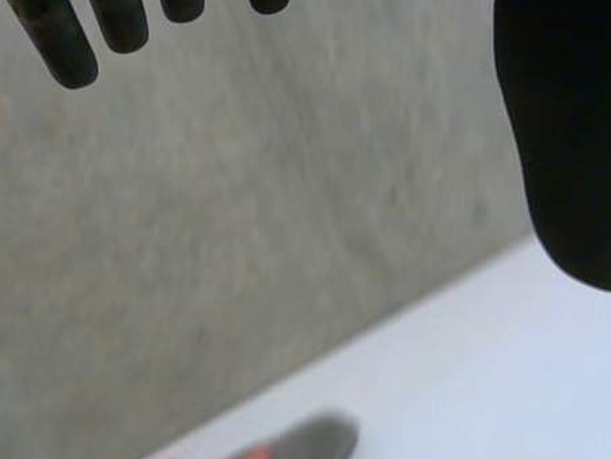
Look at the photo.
In terms of distance to the camera, which is greater: the spot at (167, 101) or the spot at (530, 255)?
A. the spot at (167, 101) B. the spot at (530, 255)
B
Estimate the distance from the camera to the spot at (121, 383).
A. 630 millimeters B. 1620 millimeters C. 1010 millimeters D. 2600 millimeters
A
Which is closer to where the photo was taken from, the spot at (33, 91) or the spot at (345, 246)?
A. the spot at (33, 91) B. the spot at (345, 246)
A
If you measured straight from the spot at (121, 383) to the spot at (345, 246) with a ruler, what would you get?
A. 185 millimeters B. 991 millimeters C. 323 millimeters D. 566 millimeters
C
Could you estimate how far the spot at (200, 367) is from the camera?
A. 421 millimeters B. 658 millimeters
B
